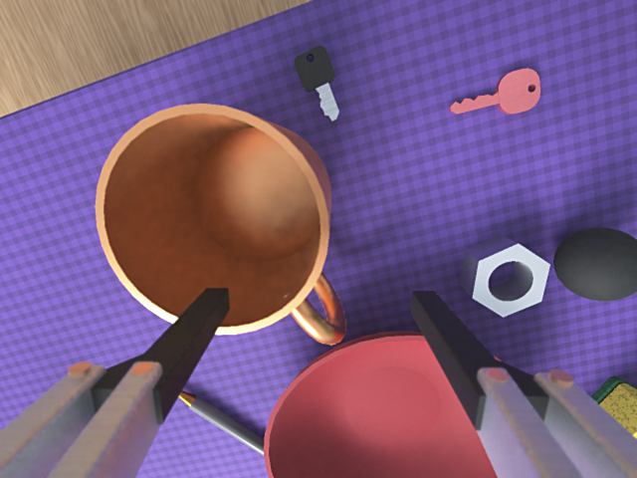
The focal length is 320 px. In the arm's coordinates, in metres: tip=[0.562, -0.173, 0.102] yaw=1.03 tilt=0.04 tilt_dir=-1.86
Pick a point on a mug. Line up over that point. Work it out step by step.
Mug: pixel (220, 218)
Going straight down, the gripper lands at: (325, 247)
Gap right in the picture ≈ -0.063 m
Gap up in the picture ≈ 0.018 m
Picture right, in the arm's axes = (cos(yaw), sin(yaw)) = (cos(1.03), sin(1.03)) = (0.515, 0.857)
Picture up, in the arm's axes = (-sin(yaw), cos(yaw)) = (-0.857, 0.515)
Move = gap right · picture right + gap up · picture up = -0.063 · (0.515, 0.857) + 0.018 · (-0.857, 0.515) = (-0.048, -0.045) m
Goal = tip + move = (0.562, -0.173) + (-0.048, -0.045) = (0.514, -0.218) m
Length of the move = √((-0.048)² + (-0.045)²) = 0.066 m
Lined up before moving (within 0.02 m)? 0.066 ≥ 0.02, so no
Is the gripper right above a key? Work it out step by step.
Key: pixel (318, 78)
Going straight down, the gripper lands at: (325, 247)
Gap right in the picture ≈ -0.005 m
Gap up in the picture ≈ 0.096 m
Picture right, in the arm's axes = (cos(yaw), sin(yaw)) = (cos(1.03), sin(1.03)) = (0.515, 0.857)
Picture up, in the arm's axes = (-sin(yaw), cos(yaw)) = (-0.857, 0.515)
Move = gap right · picture right + gap up · picture up = -0.005 · (0.515, 0.857) + 0.096 · (-0.857, 0.515) = (-0.085, 0.045) m
Goal = tip + move = (0.562, -0.173) + (-0.085, 0.045) = (0.477, -0.128) m
Length of the move = √((-0.085)² + 0.045²) = 0.096 m
Lined up (within 0.02 m)? 0.096 ≥ 0.02, so no
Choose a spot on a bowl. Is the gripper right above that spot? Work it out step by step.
Bowl: pixel (373, 416)
Going straight down, the gripper lands at: (325, 247)
Gap right in the picture ≈ 0.037 m
Gap up in the picture ≈ -0.124 m
Picture right, in the arm's axes = (cos(yaw), sin(yaw)) = (cos(1.03), sin(1.03)) = (0.515, 0.857)
Picture up, in the arm's axes = (-sin(yaw), cos(yaw)) = (-0.857, 0.515)
Move = gap right · picture right + gap up · picture up = 0.037 · (0.515, 0.857) + (-0.124) · (-0.857, 0.515) = (0.125, -0.032) m
Goal = tip + move = (0.562, -0.173) + (0.125, -0.032) = (0.687, -0.205) m
Length of the move = √(0.125² + (-0.032)²) = 0.129 m
Lined up (within 0.02 m)? 0.129 ≥ 0.02, so no
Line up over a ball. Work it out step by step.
Ball: pixel (598, 264)
Going straight down, the gripper lands at: (325, 247)
Gap right in the picture ≈ 0.137 m
Gap up in the picture ≈ 0.005 m (measured parallel to the ground, though from here the point appears below the landing spot)
Picture right, in the arm's axes = (cos(yaw), sin(yaw)) = (cos(1.03), sin(1.03)) = (0.515, 0.857)
Picture up, in the arm's axes = (-sin(yaw), cos(yaw)) = (-0.857, 0.515)
Move = gap right · picture right + gap up · picture up = 0.137 · (0.515, 0.857) + 0.005 · (-0.857, 0.515) = (0.066, 0.120) m
Goal = tip + move = (0.562, -0.173) + (0.066, 0.120) = (0.628, -0.053) m
Length of the move = √(0.066² + 0.120²) = 0.137 m
Lined up before moving (within 0.02 m)? 0.137 ≥ 0.02, so no
